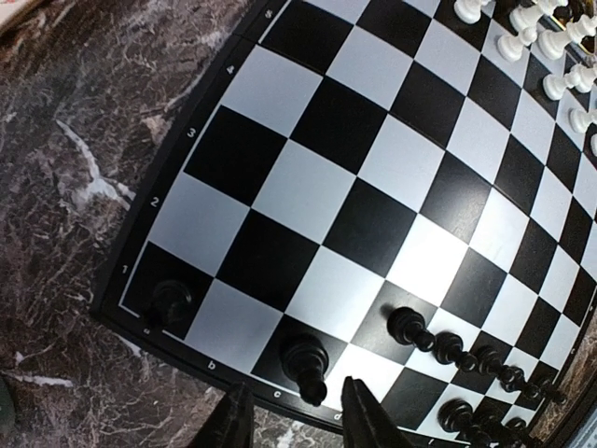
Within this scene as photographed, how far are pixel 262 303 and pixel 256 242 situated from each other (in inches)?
0.99

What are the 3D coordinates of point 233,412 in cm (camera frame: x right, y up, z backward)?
(-1.5, -4.8, -7.3)

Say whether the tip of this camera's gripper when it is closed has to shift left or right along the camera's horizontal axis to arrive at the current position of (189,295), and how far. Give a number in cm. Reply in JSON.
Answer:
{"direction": "left", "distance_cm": 4.2}

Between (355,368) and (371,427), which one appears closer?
(371,427)

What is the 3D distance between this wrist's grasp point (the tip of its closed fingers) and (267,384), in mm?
41

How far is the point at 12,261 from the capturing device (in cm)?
13.2

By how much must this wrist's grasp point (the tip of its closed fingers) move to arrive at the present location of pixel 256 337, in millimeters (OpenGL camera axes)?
(-17, 8, -35)

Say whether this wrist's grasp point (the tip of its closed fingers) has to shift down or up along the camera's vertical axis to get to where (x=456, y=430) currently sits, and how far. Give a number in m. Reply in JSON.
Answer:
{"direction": "down", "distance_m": 0.051}

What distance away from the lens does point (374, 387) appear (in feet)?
0.43

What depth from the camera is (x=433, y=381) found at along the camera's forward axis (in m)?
0.13

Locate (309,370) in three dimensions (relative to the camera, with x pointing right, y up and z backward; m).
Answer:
(0.007, -0.055, -0.113)

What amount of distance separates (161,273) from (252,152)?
0.06 meters

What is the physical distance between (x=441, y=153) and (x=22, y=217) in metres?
0.21

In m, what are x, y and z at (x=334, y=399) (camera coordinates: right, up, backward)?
(0.020, -0.079, -0.131)

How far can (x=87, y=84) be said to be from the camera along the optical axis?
0.13m

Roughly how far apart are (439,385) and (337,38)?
0.566 ft

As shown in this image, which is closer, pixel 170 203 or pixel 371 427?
pixel 371 427

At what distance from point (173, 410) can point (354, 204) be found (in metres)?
0.14

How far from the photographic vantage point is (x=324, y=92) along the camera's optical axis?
0.13 meters

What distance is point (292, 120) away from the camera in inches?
4.93

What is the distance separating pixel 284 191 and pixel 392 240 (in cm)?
4.9

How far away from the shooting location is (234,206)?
125mm

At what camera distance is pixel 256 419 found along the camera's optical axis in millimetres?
146

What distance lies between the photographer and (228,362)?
0.13 metres
